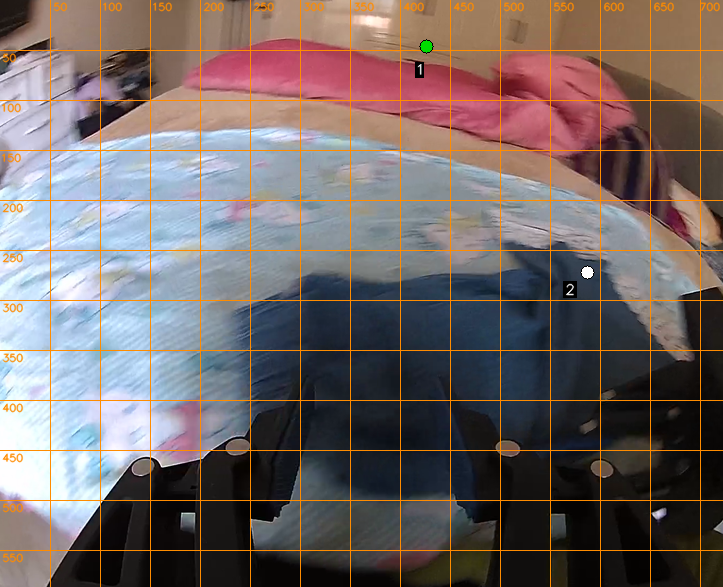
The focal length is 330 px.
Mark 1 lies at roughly 205 centimeters from the camera.
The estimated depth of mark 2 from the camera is 35 centimeters.
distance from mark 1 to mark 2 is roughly 259 centimeters
